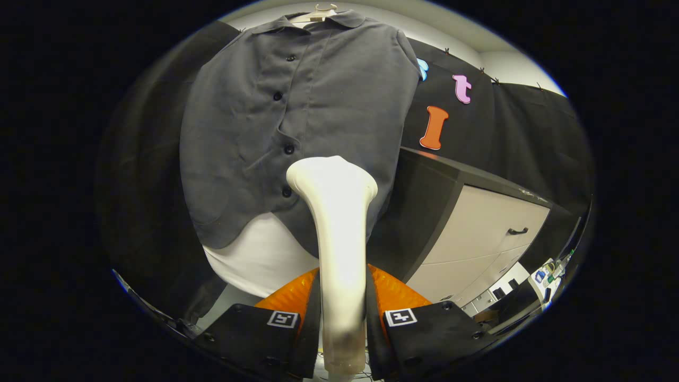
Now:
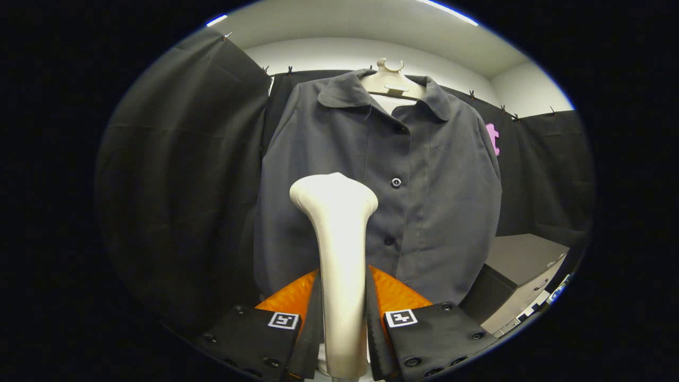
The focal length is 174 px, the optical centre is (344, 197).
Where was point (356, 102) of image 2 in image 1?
[276, 27]
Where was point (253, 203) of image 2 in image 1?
hidden
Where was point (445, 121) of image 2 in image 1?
[352, 28]
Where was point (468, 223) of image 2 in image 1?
[366, 92]
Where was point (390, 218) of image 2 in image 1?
[279, 85]
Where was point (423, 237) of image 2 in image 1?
[310, 100]
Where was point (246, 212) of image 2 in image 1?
hidden
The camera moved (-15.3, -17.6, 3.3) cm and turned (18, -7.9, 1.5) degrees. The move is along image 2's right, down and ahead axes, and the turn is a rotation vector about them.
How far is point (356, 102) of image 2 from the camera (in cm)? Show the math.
Same point in image 1: (276, 27)
Lens distortion: too large to triangulate
Depth by eye: about 25.7 cm
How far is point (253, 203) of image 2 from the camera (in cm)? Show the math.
Same point in image 1: hidden, so can't triangulate
Depth by eye: about 95.3 cm
